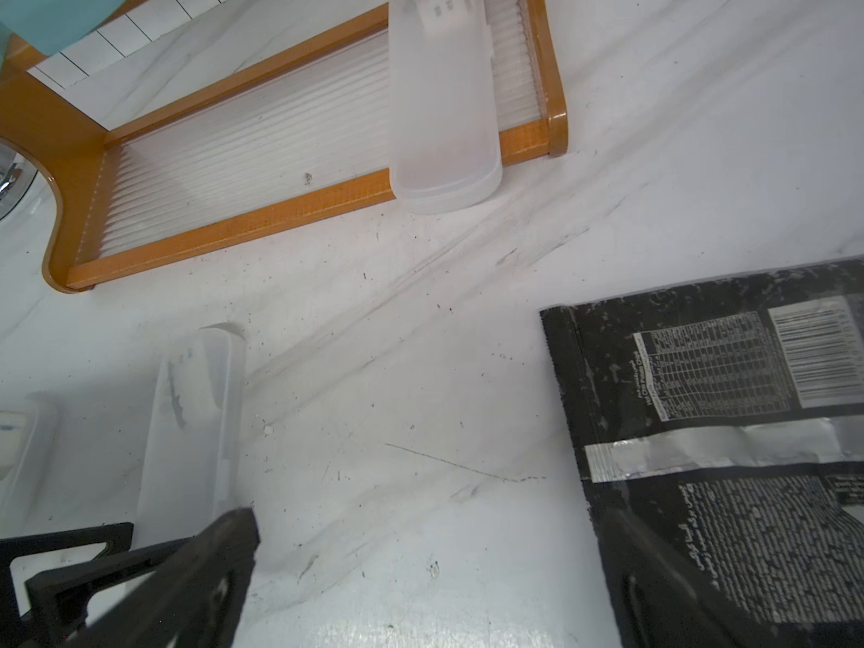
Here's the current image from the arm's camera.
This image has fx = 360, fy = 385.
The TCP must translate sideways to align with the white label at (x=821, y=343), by 17.5 centimeters right.
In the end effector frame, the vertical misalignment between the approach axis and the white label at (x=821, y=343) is 0.8 centimeters up.
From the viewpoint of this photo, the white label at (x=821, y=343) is 16.3 centimeters away.
